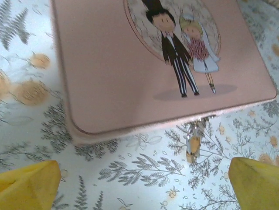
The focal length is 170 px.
Q1. Is the tiny brass-and-silver padlock at column 193, row 146 on the gripper's line, within 4.5 cm?
A) Yes
B) No
A1. B

Q2. How far forward must the end effector still travel before its fingertips draw even with the tiny brass-and-silver padlock at column 193, row 146?
A) 19 cm
B) 8 cm
C) 12 cm
D) 5 cm
A2. C

